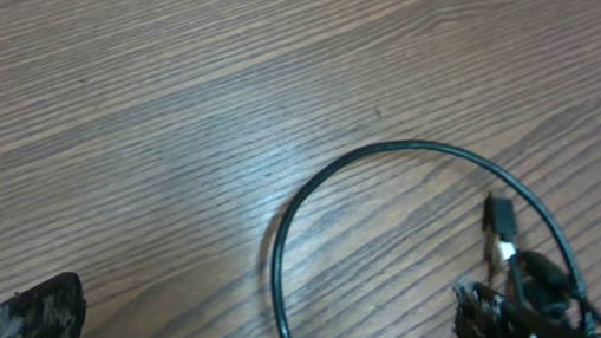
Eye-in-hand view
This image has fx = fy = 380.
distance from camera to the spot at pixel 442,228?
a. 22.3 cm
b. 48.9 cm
a
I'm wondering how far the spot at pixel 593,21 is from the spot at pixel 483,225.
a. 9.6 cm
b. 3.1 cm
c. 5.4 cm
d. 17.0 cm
d
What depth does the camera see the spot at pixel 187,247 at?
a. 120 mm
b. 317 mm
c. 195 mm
c
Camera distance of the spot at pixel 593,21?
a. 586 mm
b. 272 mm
b
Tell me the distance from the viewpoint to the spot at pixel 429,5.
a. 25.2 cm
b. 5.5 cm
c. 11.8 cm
a
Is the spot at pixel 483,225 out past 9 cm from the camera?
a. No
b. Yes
b
